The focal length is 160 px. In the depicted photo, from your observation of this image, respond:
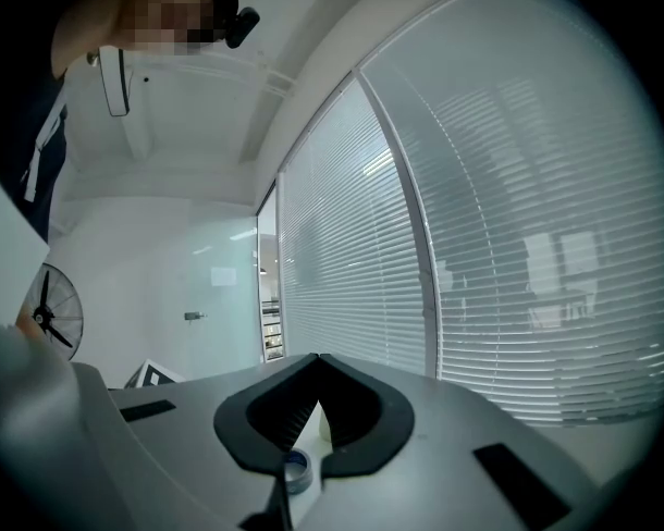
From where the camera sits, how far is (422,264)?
434mm

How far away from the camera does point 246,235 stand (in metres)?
1.61

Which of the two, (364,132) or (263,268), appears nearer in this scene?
(364,132)

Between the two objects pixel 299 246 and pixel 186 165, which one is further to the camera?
pixel 186 165

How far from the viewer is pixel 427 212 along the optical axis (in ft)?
1.38

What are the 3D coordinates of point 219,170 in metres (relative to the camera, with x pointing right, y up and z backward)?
(-1.343, 1.154, -1.572)

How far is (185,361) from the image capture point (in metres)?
1.03

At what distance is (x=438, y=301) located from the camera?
402 millimetres

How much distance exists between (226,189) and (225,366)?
1.89 metres

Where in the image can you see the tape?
(297, 468)

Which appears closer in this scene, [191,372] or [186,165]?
[191,372]

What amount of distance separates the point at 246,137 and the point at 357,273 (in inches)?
82.26

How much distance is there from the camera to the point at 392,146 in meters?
0.49

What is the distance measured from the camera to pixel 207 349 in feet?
3.87

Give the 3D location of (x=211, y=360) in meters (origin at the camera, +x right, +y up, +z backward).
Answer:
(-1.108, -0.883, -1.176)

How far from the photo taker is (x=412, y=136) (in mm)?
425

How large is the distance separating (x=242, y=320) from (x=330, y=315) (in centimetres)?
116.0

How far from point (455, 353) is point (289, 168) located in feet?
4.51
